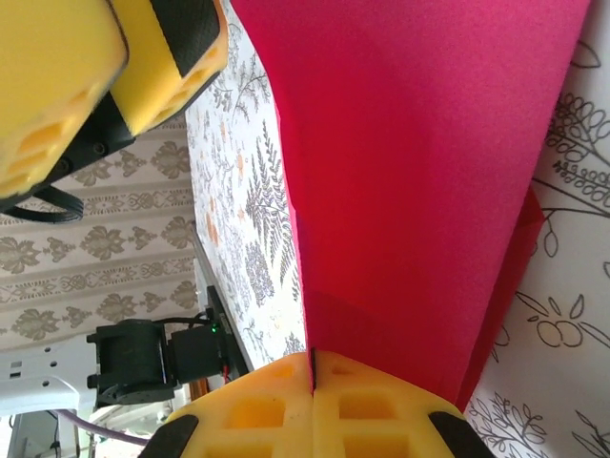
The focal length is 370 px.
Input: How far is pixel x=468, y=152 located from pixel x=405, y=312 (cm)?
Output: 4.2
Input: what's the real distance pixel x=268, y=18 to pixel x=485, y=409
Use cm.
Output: 10.9
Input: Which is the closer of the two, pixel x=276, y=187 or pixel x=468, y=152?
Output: pixel x=468, y=152
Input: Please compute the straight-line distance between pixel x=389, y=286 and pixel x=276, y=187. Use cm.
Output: 13.1
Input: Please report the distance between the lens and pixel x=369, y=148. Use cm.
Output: 9.1
